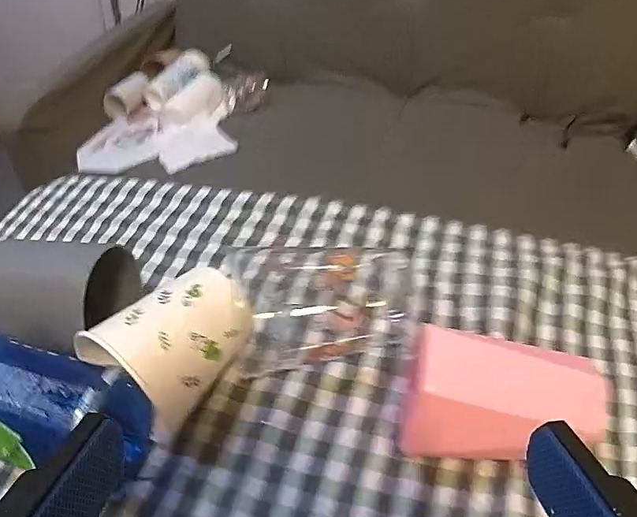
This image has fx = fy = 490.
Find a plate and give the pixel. not in view
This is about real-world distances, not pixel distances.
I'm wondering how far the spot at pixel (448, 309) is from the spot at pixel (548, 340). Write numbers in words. seven centimetres
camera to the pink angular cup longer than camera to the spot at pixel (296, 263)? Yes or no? no
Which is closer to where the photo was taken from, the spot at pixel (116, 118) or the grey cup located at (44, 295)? the grey cup located at (44, 295)
